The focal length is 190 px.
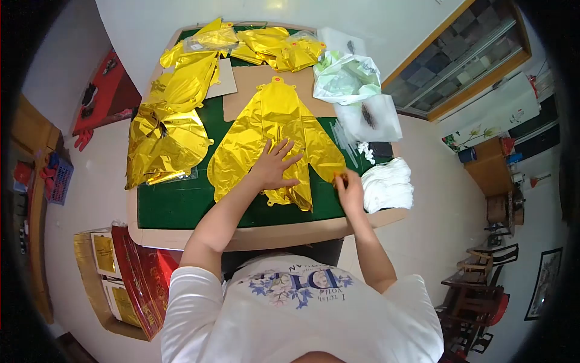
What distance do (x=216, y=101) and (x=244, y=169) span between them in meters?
0.23

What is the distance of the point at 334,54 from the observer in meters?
0.57

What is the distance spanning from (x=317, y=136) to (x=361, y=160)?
0.545 feet

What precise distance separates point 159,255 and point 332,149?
32.07 inches

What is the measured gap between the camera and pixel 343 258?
657 millimetres

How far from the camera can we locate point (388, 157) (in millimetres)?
619

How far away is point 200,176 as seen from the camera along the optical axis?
448 millimetres

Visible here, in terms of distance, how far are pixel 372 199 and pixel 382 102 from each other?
1.377ft

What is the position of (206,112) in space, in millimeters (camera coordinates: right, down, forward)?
(-259, -203, 494)

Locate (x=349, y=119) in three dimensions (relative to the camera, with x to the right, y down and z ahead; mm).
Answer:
(201, -207, 599)

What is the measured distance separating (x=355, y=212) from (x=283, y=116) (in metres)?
0.34

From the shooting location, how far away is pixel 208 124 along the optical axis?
484mm

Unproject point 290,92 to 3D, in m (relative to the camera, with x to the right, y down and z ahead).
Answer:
(-0.003, -0.285, 0.564)

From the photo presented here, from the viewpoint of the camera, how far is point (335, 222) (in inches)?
20.11

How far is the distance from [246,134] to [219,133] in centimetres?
7.7

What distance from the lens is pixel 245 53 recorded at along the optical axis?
585 mm

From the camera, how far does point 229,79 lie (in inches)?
19.64

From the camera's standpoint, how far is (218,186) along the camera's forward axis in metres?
0.46
